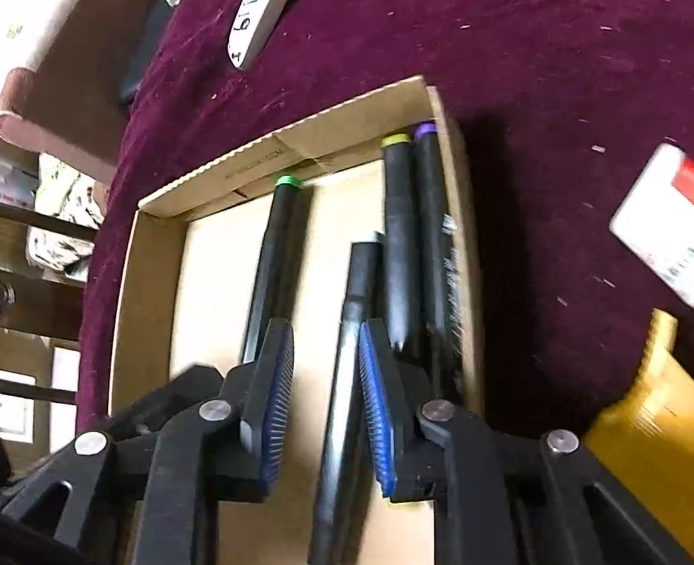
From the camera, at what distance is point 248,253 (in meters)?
0.217

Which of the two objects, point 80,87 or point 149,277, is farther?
point 80,87

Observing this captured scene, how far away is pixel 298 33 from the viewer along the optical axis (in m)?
0.241

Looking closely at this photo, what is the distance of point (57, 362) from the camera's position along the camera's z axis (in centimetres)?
227.5

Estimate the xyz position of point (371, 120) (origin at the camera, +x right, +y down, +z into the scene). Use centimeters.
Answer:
(1.0, -6.4, 15.5)

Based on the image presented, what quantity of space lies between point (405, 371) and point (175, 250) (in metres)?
0.203

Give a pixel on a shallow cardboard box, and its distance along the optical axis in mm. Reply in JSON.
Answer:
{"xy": [149, 272], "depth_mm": 241}

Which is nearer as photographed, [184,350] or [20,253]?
[184,350]

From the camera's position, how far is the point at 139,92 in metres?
0.365

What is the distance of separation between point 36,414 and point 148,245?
2966mm

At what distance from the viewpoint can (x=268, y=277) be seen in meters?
0.185

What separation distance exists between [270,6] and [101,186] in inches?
54.03

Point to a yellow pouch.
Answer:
(690, 453)

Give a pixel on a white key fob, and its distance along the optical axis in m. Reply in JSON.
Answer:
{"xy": [256, 22], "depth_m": 0.249}

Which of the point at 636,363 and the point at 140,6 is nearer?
the point at 636,363

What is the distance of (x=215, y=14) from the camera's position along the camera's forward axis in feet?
1.058

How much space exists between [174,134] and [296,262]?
185 mm

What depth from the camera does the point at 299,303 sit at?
0.620 feet

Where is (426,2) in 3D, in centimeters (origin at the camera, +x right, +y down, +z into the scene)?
(4.6, -15.0, 18.4)

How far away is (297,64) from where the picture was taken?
23.4cm
